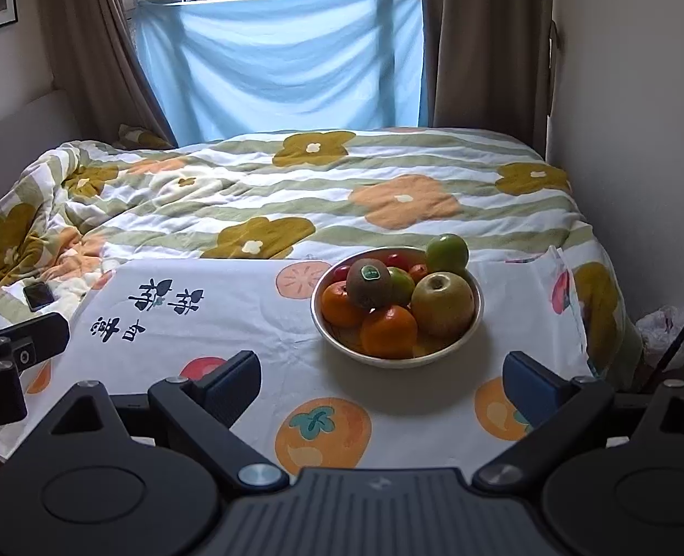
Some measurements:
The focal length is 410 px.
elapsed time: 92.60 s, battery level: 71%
[request] Say the depth of the dull yellowish apple at pixel (x=442, y=303). Tell me briefly.
[reply] It's roughly 16.6 inches from the lens.
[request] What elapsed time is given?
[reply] The elapsed time is 92.60 s.
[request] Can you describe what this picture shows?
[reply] A dark gripper faces a bowl of mixed fruit on a white cloth printed with fruit, with a flower-patterned bed and a window covered by blue fabric behind it.
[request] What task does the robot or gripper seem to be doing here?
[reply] Possibly picking fruit from a bowl
[request] Compute the depth of the bowl at pixel (x=475, y=301) in camera coordinates. Tell me briefly.
[reply] 18.0 inches or so.
[request] Say which is nearer to the lens: the spot at (x=262, y=0) or the printed cloth at pixel (x=263, y=339). Answer in a sentence.
[reply] It looks like the printed cloth at pixel (x=263, y=339) is nearer.
